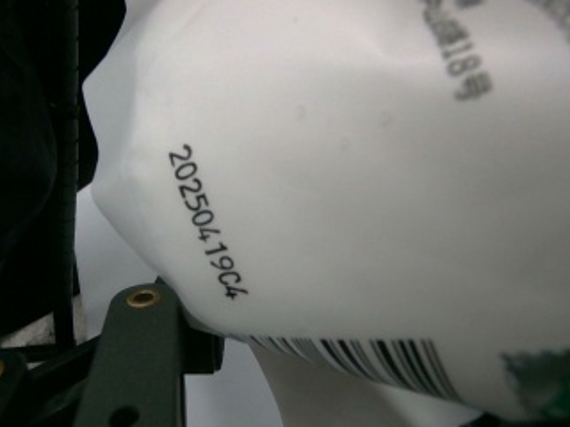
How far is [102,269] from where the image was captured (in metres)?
0.268

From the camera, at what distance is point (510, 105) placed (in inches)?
1.68

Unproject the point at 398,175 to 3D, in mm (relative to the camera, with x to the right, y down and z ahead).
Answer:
(14, -5, 49)

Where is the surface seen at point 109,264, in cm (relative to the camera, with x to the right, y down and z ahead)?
(-12.4, 3.6, 26.8)

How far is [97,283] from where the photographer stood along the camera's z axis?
0.260m

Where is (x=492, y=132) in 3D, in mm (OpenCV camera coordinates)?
(23, -9, 44)

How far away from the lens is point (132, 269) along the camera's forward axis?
25.3 cm

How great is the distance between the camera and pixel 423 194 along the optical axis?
0.159 ft

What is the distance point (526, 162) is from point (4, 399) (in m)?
0.077

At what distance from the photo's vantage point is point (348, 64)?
48 millimetres

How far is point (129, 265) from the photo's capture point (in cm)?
25.6

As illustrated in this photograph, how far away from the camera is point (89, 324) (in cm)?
23.7

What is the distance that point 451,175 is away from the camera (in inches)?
1.84
